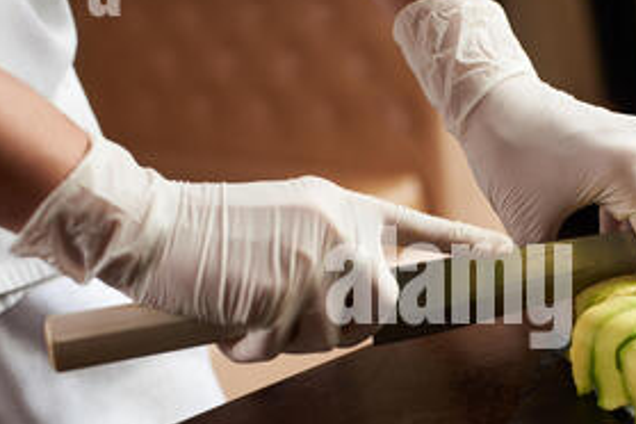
Check the length of the white latex glove near (229, 249). No need to be exact. Spell it out. Answer: Nine inches
What is the true 3D distance from the white latex glove near (229, 249) to the knife near (511, 286)? No need to be exact. Spell it out. Answer: Five inches
What is the distance between the camera and the white latex glove near (229, 249)? No need to be exact. Spell it out. Answer: Thirty-two inches
